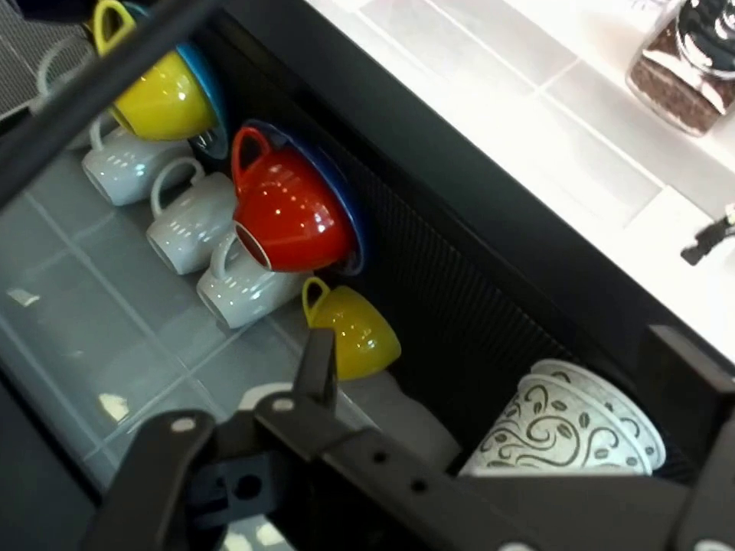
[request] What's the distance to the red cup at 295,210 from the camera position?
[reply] 377mm.
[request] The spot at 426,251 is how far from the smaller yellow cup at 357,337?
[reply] 174mm.
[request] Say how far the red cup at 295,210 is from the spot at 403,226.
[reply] 73mm.
